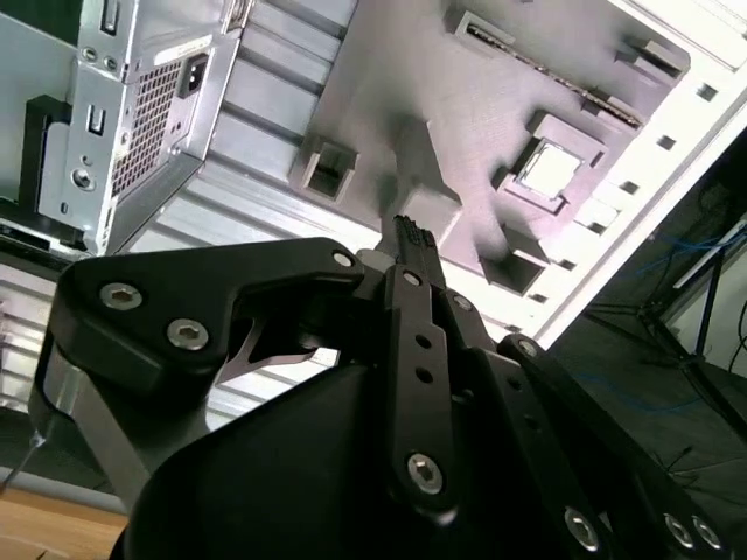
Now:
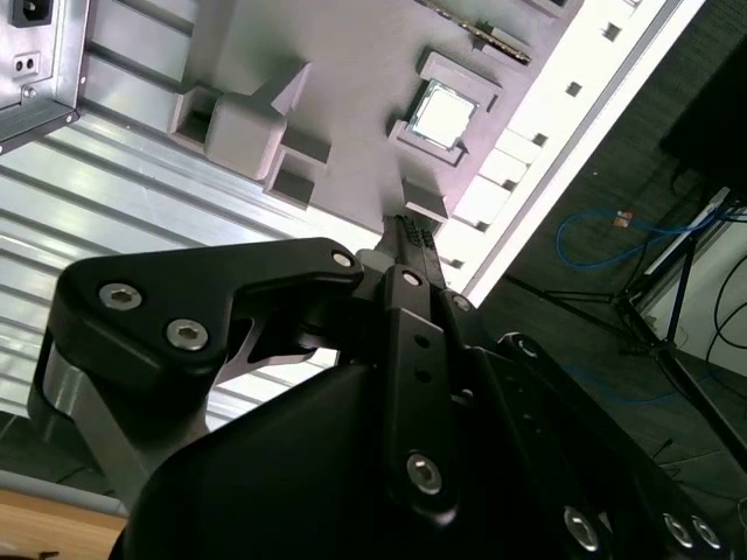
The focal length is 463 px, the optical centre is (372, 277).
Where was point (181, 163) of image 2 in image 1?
[294, 208]
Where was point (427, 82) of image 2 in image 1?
[538, 140]
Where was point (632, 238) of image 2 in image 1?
[657, 251]
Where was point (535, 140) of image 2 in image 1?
[626, 188]
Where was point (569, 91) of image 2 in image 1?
[661, 144]
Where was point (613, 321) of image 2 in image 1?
[638, 332]
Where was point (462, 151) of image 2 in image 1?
[563, 201]
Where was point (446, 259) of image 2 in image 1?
[531, 295]
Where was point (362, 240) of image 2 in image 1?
[455, 278]
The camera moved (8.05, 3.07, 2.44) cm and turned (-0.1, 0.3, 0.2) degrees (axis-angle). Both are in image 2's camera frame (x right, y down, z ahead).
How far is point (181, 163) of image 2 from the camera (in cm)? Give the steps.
Same point in image 1: (294, 208)
Lens distortion: small
Without the rotation = (294, 208) rotated by (0.1, -0.3, -0.2) degrees = (291, 207)
Shift in x = 291 - 181 = 110 px
Pixels from centre = 291 - 372 = -81 px
Depth = (focal length × move right - pixels from centre × move ahead) / shift = (463 × 8.05 - (-81) × 2.44) / 110 = (3727.15 - (-197.64)) / 110 = 3924.79 / 110 = 35.7 cm
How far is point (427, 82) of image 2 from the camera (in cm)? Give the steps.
Same point in image 1: (538, 140)
Lens distortion: small
Without the rotation = (538, 140) rotated by (0.1, -0.3, -0.2) degrees = (535, 139)
Shift in x = 535 - 427 = 108 px
Pixels from centre = 535 - 372 = 163 px
Depth = (focal length × move right - pixels from centre × move ahead) / shift = (463 × 8.05 - 163 × 2.44) / 108 = (3727.15 - 397.72) / 108 = 3329.43 / 108 = 30.8 cm
